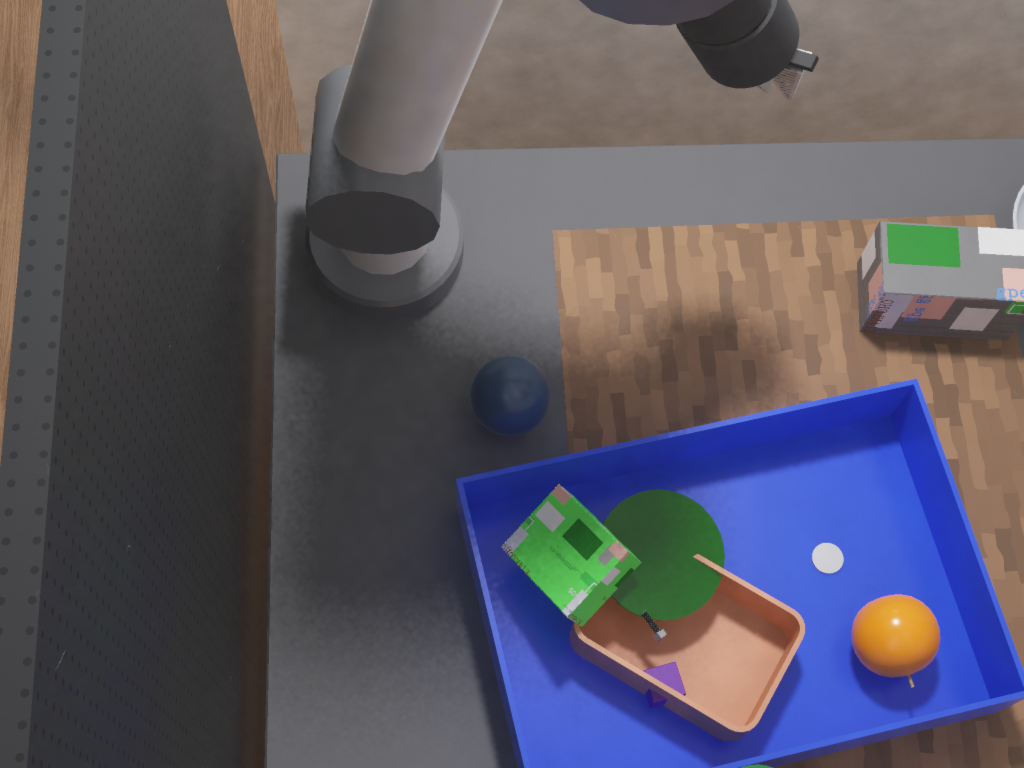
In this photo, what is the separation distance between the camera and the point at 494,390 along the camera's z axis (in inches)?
47.07

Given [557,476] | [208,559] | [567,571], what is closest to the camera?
[208,559]

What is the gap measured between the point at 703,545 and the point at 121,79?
0.60m

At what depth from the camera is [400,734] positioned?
45.45 inches

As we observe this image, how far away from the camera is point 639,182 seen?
1343 millimetres

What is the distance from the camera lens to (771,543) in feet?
3.99

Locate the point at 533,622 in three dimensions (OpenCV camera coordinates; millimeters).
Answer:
(17, 190, 1187)

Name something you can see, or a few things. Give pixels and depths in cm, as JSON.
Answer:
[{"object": "bin", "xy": [706, 651], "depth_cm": 117.9}, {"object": "bolt", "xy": [654, 626], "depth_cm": 113.7}]

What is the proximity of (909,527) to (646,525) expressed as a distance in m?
0.23

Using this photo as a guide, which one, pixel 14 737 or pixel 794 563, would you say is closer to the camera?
pixel 14 737

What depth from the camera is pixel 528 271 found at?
1.31 meters

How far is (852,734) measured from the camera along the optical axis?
42.92 inches

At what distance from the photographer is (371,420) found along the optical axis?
4.101 ft

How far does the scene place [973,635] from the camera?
118.2 cm

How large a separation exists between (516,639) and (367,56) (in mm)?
471

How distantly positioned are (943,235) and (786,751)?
45.1cm

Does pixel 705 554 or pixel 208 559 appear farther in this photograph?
pixel 705 554

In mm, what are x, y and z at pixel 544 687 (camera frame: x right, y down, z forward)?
(26, 238, 1168)
